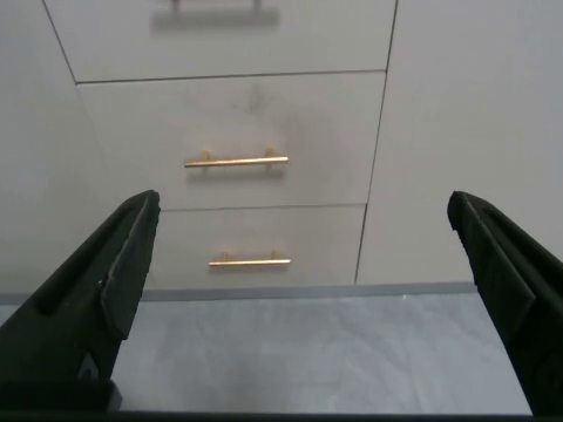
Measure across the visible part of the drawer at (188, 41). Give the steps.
Physical size ~ 38.5 cm
Edges: (61, 41), (388, 41)
Size in pixels = 388 - 61 = 327 px
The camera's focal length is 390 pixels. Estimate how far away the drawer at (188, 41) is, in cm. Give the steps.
Depth = focal length * physical size / size in pixels = 390 * 38.5 / 327 = 45.9 cm
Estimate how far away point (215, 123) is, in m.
0.528
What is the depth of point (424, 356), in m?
0.761
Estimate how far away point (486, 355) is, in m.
0.757
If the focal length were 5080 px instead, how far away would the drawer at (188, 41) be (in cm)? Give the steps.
Depth = focal length * physical size / size in pixels = 5080 * 38.5 / 327 = 598.1 cm
